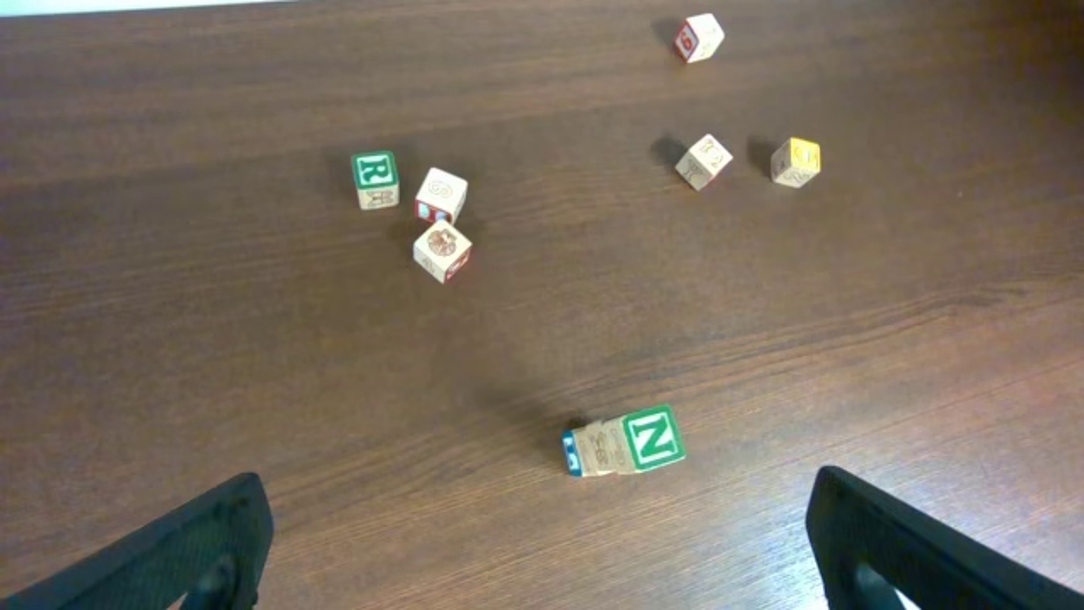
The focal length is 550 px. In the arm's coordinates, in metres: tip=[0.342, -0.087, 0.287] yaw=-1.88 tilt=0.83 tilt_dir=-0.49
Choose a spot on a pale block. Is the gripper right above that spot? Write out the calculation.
Pale block: at (442, 246)
Spot straight below the gripper: (452, 507)
Error right in the image ≈ -0.021 m
Error up in the image ≈ 0.176 m
Image right, in the arm's axes = (cos(yaw), sin(yaw)) = (cos(-1.88), sin(-1.88)) = (-0.304, -0.953)
Image up, in the arm's axes = (-sin(yaw), cos(yaw)) = (0.953, -0.304)
Move = error right × image right + error up × image up = -0.021 × (-0.304, -0.953) + 0.176 × (0.953, -0.304) = (0.174, -0.033) m
Goal = tip + move = (0.342, -0.087) + (0.174, -0.033) = (0.516, -0.120) m
Length of the move = √(0.174² + (-0.033)²) = 0.177 m
Lined up (within 0.02 m)? 0.177 ≥ 0.02, so no
